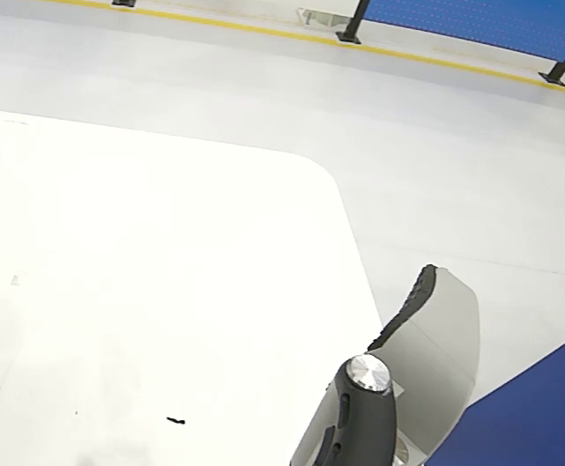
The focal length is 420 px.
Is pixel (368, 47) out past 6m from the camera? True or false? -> False
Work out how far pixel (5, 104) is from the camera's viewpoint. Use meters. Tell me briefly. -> Depth: 1.47m.
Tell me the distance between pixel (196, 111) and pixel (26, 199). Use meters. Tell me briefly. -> About 1.51m, straight-line.
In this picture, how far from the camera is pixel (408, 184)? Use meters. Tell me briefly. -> Maybe 1.83m.
